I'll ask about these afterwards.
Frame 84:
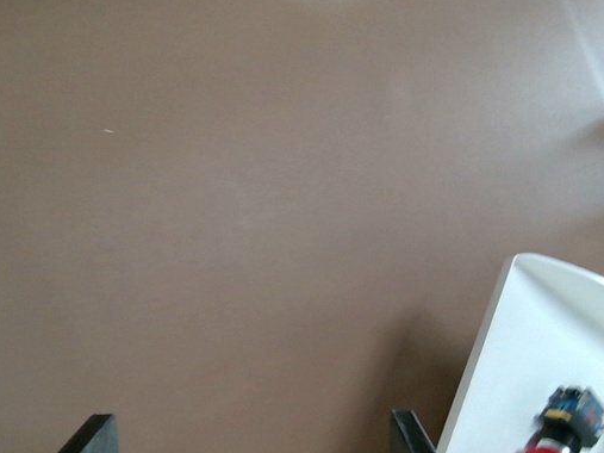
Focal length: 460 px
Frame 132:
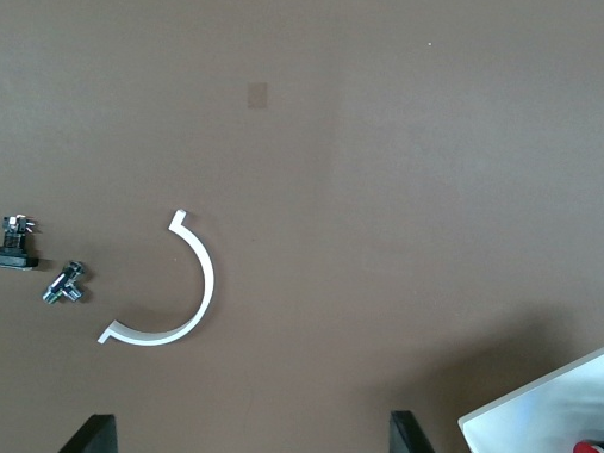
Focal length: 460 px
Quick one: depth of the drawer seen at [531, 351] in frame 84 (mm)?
416
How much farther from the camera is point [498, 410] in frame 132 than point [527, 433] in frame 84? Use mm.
65
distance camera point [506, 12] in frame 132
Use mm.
568
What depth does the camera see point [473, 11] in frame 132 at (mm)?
566
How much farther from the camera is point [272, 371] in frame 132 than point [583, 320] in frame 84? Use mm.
148
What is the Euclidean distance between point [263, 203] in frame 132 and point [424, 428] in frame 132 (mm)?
374
